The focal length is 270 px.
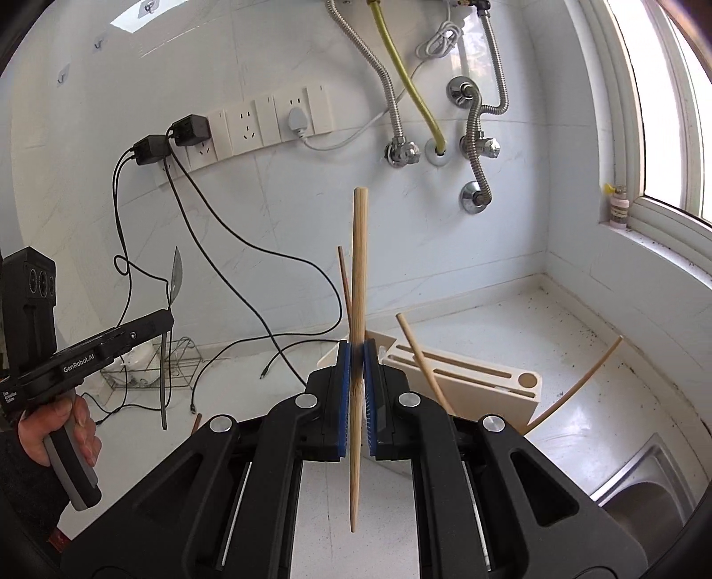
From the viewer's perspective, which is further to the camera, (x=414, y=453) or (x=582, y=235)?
(x=582, y=235)

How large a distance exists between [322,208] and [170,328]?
0.336m

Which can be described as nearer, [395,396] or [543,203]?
[395,396]

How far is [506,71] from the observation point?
357mm

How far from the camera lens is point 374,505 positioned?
0.249 metres

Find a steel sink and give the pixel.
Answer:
(645,495)

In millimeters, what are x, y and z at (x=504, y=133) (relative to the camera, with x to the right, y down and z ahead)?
(295, -289, 419)

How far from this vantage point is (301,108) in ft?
1.179

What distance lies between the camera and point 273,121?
0.374 m

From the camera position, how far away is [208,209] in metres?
0.434

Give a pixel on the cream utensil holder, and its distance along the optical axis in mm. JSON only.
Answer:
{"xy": [485, 383], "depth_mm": 205}

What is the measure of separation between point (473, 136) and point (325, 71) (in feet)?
0.855

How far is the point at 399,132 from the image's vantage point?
15.21 inches

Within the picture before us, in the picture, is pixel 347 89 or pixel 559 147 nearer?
pixel 347 89

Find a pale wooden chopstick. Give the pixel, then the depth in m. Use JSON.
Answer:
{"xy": [358, 267], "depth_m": 0.118}

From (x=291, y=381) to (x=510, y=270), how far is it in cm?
52.8

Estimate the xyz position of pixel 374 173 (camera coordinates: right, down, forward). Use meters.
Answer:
(0.035, -0.183, 0.442)

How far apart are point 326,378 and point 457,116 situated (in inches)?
19.49

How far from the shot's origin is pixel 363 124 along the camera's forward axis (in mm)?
400

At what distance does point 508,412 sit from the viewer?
0.191 metres
